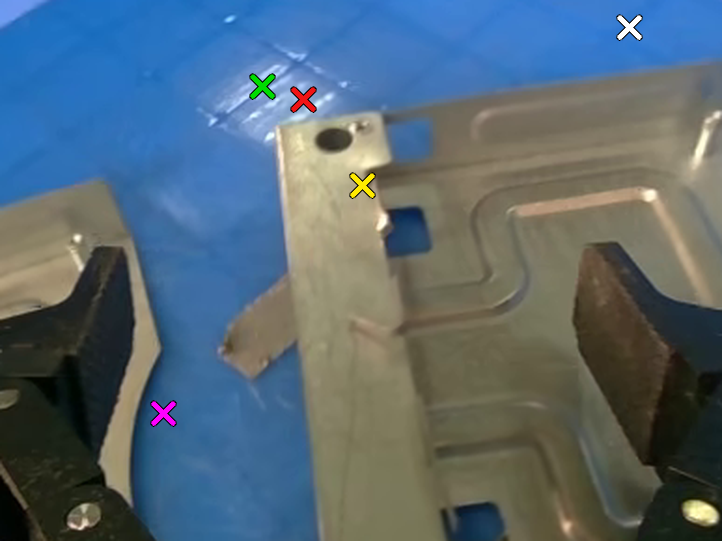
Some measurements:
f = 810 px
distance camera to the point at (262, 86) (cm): 31.7
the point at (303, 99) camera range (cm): 31.1
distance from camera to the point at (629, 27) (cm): 32.0
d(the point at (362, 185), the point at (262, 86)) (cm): 9.2
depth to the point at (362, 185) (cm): 24.9
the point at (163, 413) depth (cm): 23.6
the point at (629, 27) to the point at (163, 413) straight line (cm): 22.8
